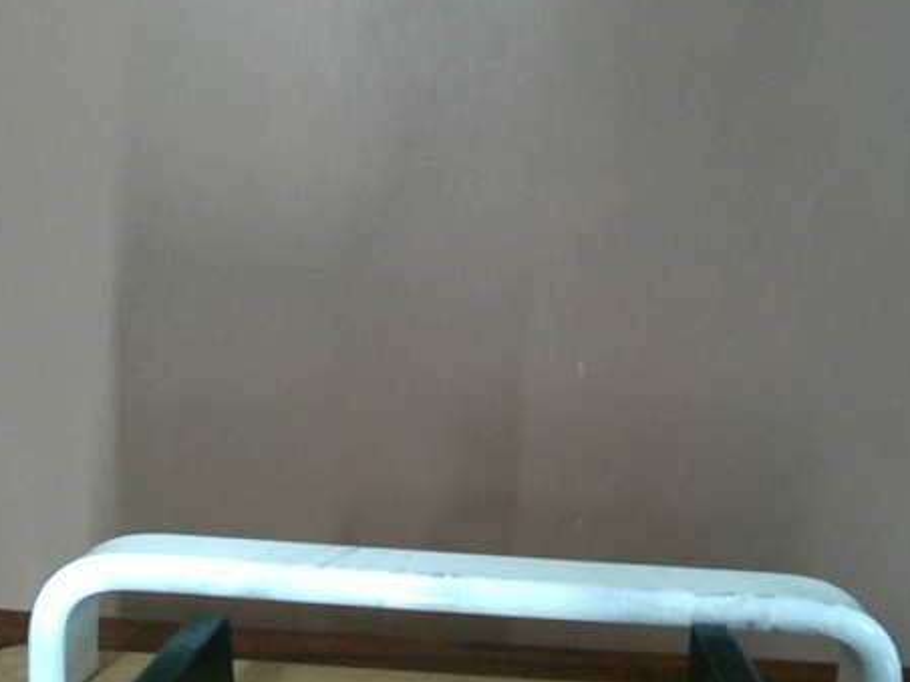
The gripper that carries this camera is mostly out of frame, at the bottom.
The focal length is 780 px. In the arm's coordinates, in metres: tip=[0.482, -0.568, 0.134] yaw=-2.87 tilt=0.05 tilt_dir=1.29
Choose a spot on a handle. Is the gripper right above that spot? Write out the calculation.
Handle: at (462, 580)
Going straight down, the gripper lands at: (491, 480)
Offset right in the image ≈ 0.003 m
Offset up in the image ≈ 0.025 m, after correcting for the viewing angle (in raw pixels, the point is below the landing spot)
Image right, in the arm's axes = (cos(yaw), sin(yaw)) = (cos(-2.87), sin(-2.87)) = (-0.963, -0.268)
Image up, in the arm's axes = (-sin(yaw), cos(yaw)) = (0.268, -0.963)
Move = offset right · image right + offset up · image up = 0.003 · (-0.963, -0.268) + 0.025 · (0.268, -0.963) = (0.004, -0.025) m
New position = tip + move = (0.482, -0.568) + (0.004, -0.025) = (0.486, -0.593) m
Length of the move = √(0.004² + (-0.025)²) = 0.025 m
Lined up (within 0.02 m)? 0.025 ≥ 0.02, so no
